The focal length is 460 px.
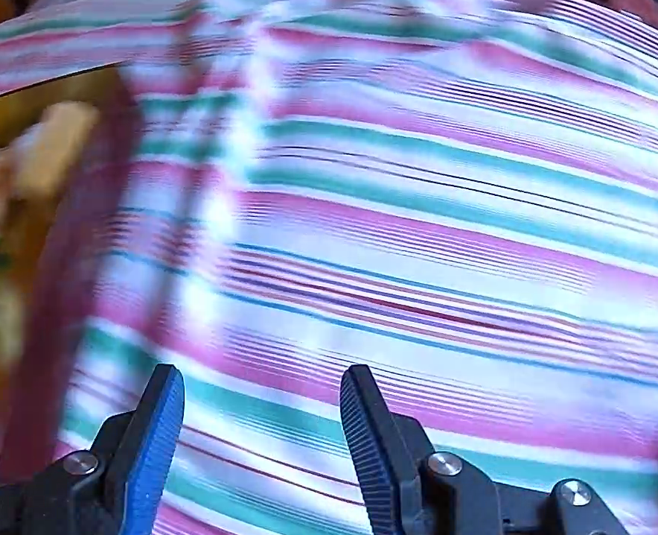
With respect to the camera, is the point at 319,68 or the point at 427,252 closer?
the point at 427,252

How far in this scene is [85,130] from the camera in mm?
233

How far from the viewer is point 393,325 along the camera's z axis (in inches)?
8.63

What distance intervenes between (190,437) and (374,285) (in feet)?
0.378

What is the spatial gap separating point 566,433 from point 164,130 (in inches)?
12.27

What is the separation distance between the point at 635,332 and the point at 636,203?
94 millimetres

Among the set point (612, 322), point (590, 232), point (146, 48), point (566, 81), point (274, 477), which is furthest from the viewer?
point (146, 48)

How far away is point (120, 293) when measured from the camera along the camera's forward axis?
0.234 m

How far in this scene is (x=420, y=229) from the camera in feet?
0.812

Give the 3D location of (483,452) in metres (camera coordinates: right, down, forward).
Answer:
(0.071, 0.082, 0.186)

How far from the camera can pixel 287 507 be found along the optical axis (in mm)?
173

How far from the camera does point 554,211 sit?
252 millimetres

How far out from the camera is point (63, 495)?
62 millimetres

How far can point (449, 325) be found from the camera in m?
0.218

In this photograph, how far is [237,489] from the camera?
0.581 ft

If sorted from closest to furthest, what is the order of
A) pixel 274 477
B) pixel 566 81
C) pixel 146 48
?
1. pixel 274 477
2. pixel 566 81
3. pixel 146 48

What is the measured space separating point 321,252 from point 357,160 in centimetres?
7.0

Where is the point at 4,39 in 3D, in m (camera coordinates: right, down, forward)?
(-0.430, -0.313, 0.449)

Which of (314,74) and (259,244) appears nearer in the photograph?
(259,244)

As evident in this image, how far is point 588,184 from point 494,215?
0.080 m

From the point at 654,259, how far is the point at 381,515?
0.253 m

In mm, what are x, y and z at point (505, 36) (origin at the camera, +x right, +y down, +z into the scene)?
(148, -180, 315)

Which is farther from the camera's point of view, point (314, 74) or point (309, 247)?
point (314, 74)
